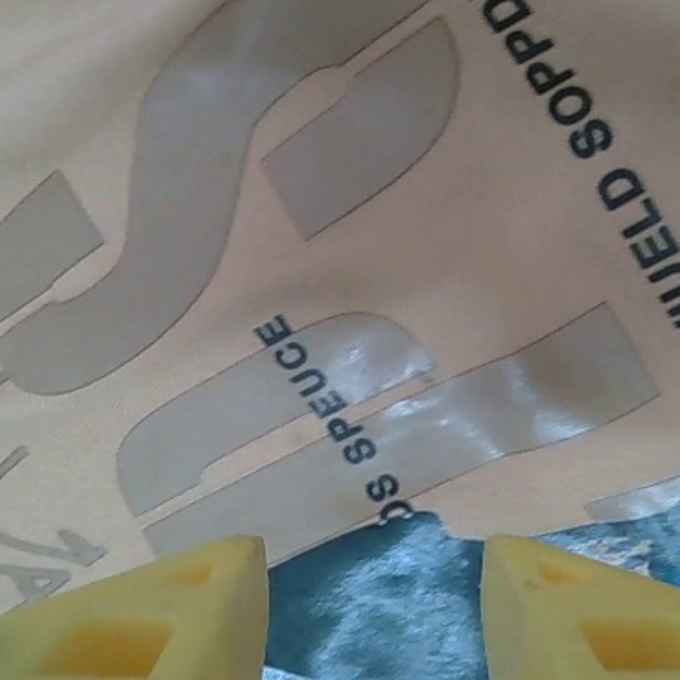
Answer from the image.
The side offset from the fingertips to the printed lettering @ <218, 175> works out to 0.026 m to the left.
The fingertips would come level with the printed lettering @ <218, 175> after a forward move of 0.050 m.
